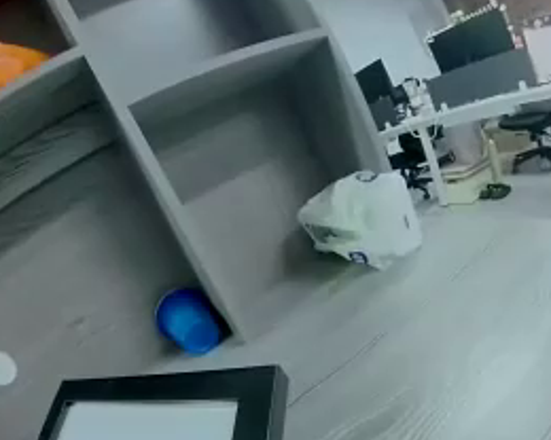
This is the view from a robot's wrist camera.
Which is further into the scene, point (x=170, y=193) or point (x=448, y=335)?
My answer is point (x=170, y=193).

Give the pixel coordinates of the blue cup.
(x=189, y=320)

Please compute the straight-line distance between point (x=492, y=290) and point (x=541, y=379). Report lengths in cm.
I'd say 10.8 cm.

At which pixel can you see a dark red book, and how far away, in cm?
No dark red book in view, so I can't say.

